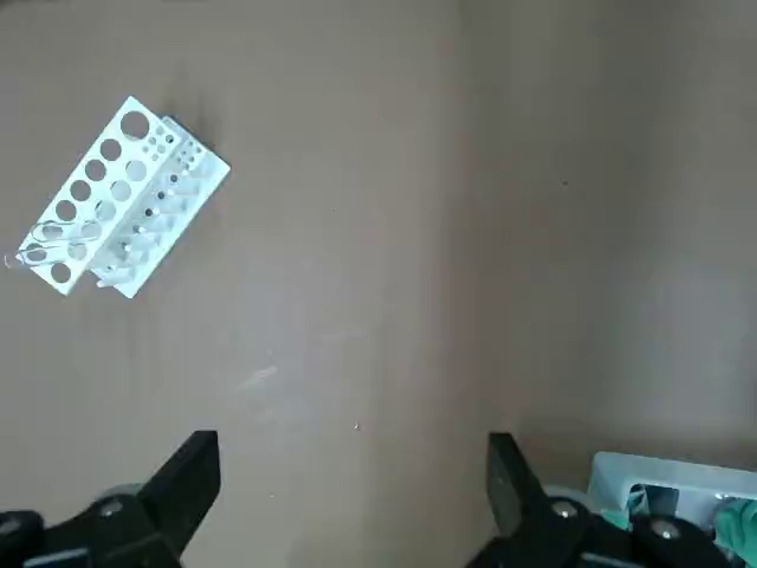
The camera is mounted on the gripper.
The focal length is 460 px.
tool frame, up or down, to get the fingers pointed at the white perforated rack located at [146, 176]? up
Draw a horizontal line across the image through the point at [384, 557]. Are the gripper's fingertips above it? yes
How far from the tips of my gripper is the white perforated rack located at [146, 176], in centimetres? 44.8 cm
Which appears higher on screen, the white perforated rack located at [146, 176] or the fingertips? the white perforated rack located at [146, 176]
